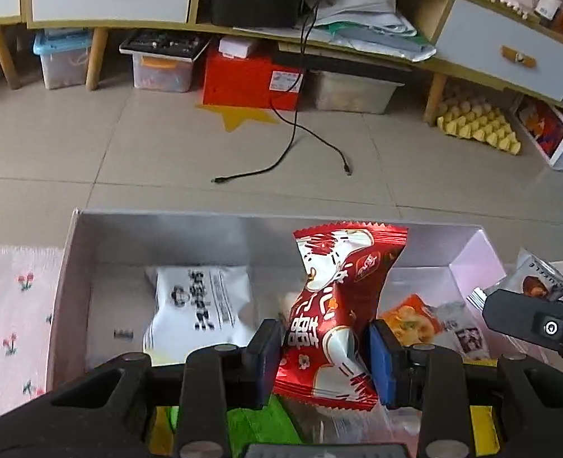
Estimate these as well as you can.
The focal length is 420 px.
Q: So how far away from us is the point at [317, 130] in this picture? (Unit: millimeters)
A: Around 943 millimeters.
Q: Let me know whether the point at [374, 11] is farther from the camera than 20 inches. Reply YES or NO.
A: YES.
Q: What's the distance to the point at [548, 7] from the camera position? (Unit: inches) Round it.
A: Around 31 inches.
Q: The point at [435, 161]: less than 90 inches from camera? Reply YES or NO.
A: YES.
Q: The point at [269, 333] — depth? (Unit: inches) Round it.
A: Around 5 inches.
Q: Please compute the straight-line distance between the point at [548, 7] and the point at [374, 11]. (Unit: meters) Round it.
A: Around 0.47 meters.
